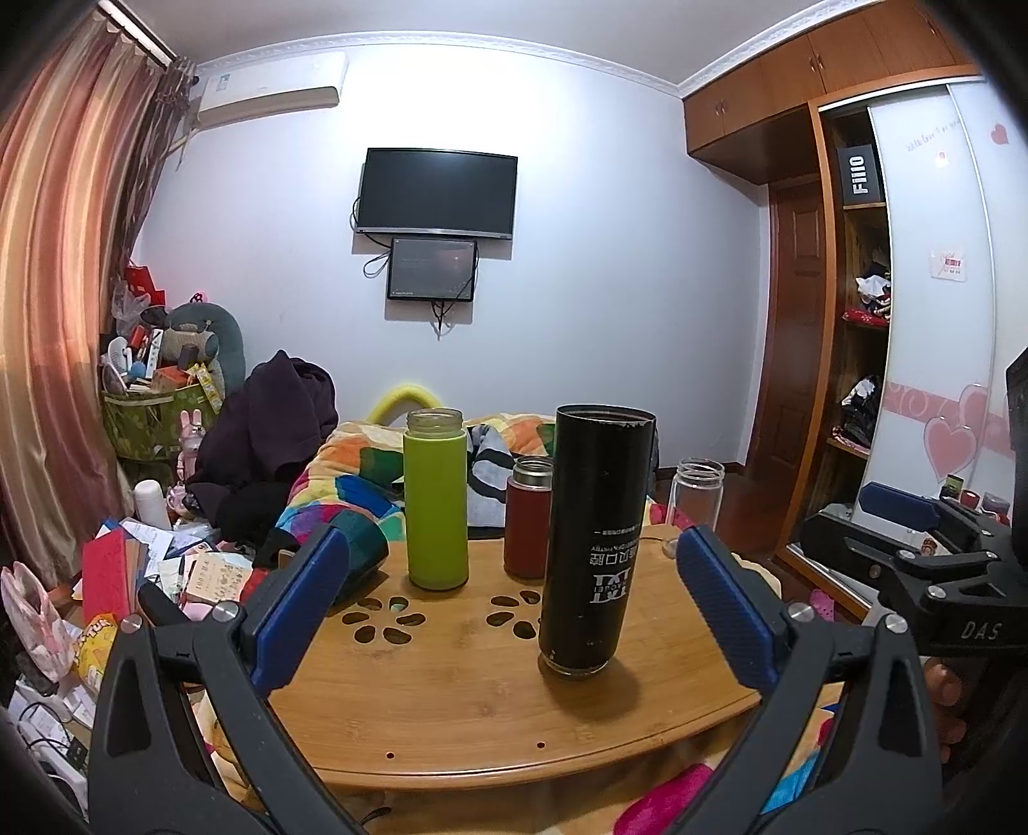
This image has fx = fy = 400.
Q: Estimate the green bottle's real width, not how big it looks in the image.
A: A grasp on the green bottle requires a jaw opening of about 60 mm.
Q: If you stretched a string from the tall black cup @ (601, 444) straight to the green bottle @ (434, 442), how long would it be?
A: The vector from the tall black cup @ (601, 444) to the green bottle @ (434, 442) has a length of 180 mm.
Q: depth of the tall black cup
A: From where the picture was taken, the tall black cup is about 217 mm away.
